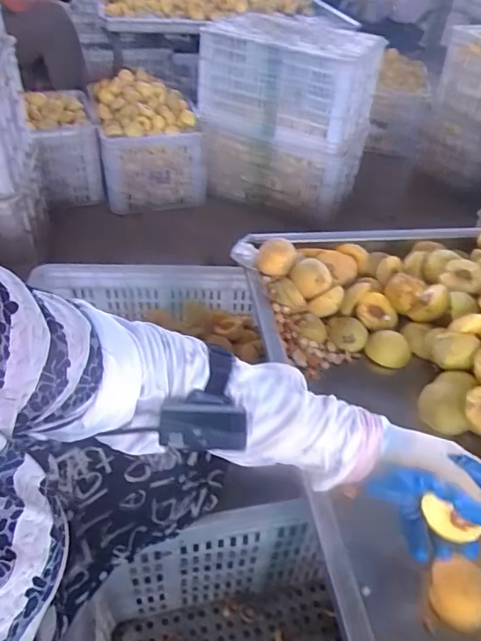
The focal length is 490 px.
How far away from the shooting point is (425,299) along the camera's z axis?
732mm

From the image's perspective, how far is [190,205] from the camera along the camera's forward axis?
1741mm

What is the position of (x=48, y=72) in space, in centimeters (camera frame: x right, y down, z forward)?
(-84.8, -109.6, 217.2)

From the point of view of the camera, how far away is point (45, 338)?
0.306 metres

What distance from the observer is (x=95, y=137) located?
5.454 ft

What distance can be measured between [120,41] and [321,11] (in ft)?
3.275

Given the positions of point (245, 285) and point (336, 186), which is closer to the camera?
point (245, 285)

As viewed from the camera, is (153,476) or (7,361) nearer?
(7,361)

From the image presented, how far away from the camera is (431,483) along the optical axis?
1.321ft

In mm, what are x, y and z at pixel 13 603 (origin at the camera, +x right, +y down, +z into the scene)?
(-134, 167, 289)

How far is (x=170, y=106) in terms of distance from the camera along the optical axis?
1.693 meters

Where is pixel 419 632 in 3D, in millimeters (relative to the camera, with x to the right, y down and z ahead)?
(184, 321, 508)

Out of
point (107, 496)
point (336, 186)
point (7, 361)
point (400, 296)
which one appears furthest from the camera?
point (336, 186)

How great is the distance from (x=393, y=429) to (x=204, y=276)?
687mm

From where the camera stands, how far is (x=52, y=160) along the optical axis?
167.4 cm

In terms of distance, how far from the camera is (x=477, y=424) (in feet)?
1.868

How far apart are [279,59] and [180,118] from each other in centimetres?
37.9

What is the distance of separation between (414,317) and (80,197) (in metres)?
1.370

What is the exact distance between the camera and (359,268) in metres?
0.816

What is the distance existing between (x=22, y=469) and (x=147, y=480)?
0.891 feet

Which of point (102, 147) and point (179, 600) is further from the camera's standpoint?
point (102, 147)

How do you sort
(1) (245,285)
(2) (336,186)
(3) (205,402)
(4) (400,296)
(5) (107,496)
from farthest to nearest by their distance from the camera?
1. (2) (336,186)
2. (1) (245,285)
3. (4) (400,296)
4. (5) (107,496)
5. (3) (205,402)

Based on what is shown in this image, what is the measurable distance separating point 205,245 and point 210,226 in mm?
66
